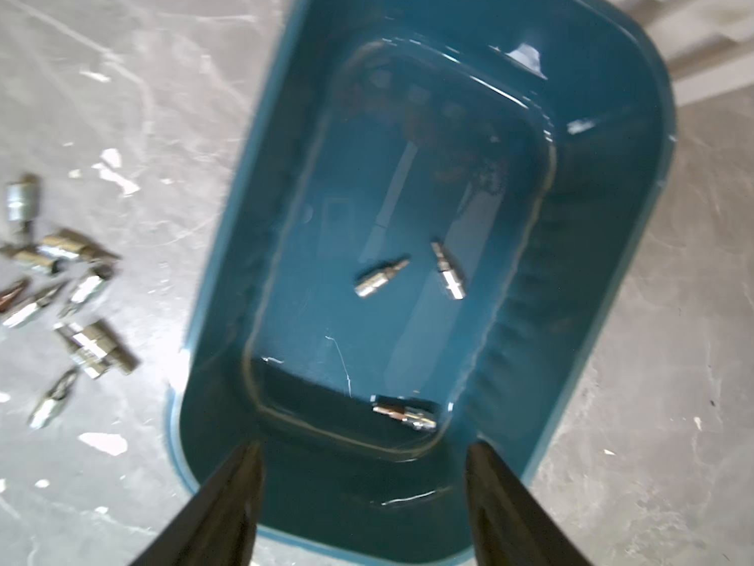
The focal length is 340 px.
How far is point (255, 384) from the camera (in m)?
0.208
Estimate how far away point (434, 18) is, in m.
0.163
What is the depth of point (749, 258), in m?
0.228
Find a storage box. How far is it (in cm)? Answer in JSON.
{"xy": [596, 213], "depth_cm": 16.6}
